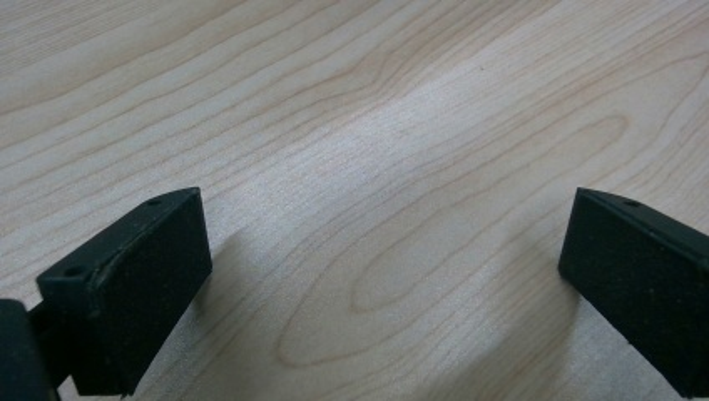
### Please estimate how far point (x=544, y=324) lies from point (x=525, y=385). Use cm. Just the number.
1.5

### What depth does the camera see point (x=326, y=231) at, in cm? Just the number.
10.0

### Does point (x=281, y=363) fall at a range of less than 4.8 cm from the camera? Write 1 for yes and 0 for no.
0

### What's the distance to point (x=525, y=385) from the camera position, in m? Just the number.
0.085

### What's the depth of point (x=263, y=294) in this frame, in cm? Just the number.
9.3

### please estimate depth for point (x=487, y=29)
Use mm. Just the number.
131

